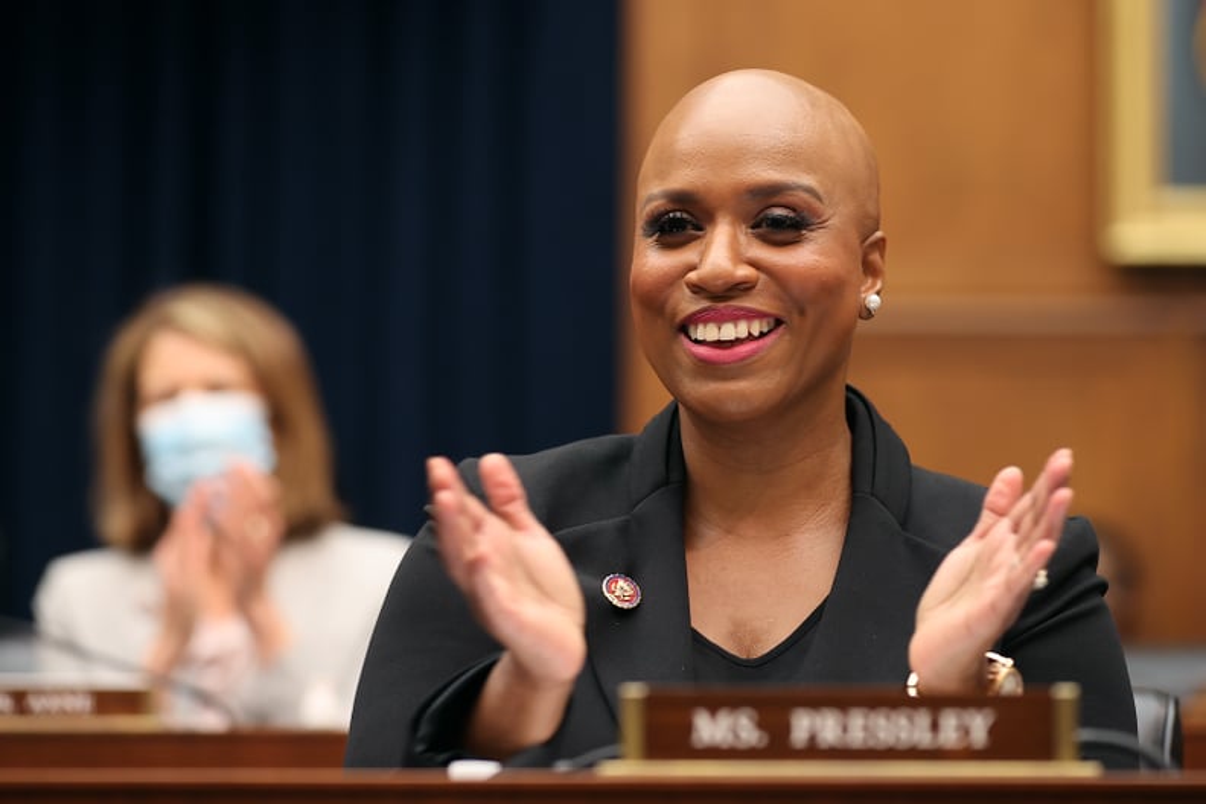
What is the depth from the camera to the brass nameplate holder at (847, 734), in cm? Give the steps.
Edges: (622, 728), (1078, 728)
Physical size parallel to the image plane ≈ 24.1 cm
Apparent size = 1078 - 622 = 456 px
Focal length ≈ 4390 px
Depth = focal length * physical size / apparent size = 4390 * 24.1 / 456 = 232.0 cm
